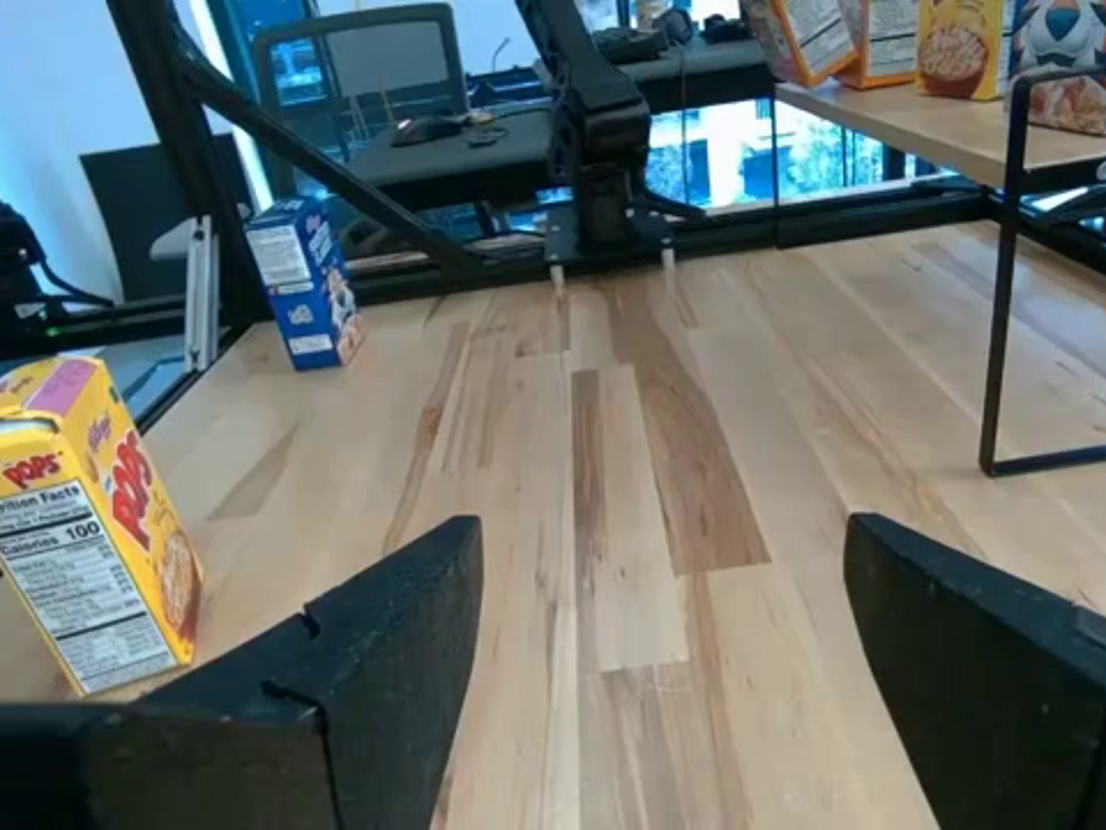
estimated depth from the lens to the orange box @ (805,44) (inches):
21.3
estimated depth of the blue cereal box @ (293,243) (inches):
21.8
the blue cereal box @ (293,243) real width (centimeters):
6.3
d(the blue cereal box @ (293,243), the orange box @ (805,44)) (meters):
0.403
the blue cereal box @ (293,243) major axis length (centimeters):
13.1
